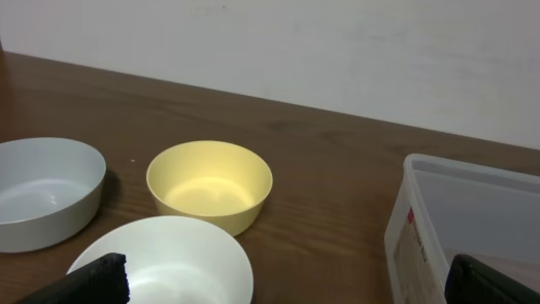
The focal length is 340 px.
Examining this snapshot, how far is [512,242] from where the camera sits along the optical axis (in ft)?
1.107

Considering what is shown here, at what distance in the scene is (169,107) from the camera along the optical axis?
1.739 feet

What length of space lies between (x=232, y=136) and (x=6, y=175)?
25.6 centimetres

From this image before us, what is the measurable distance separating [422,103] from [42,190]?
1.818 feet

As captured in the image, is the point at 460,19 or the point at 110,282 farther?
the point at 460,19

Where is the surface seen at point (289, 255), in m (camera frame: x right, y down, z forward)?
(0.018, 0.097, 0.315)

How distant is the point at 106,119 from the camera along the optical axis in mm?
473

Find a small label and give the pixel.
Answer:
(410, 238)

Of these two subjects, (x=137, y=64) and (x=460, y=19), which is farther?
(x=137, y=64)

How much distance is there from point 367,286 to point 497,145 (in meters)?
0.458

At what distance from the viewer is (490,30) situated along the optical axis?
49.6 cm

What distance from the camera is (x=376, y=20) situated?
509 millimetres

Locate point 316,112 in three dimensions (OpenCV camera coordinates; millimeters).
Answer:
(84, -69, 593)

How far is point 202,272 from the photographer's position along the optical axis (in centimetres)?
26.9

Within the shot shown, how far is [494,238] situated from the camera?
0.338 meters

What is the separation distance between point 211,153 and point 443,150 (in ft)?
1.274

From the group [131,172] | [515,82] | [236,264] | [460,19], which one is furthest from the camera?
[515,82]

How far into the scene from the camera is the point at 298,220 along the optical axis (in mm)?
358
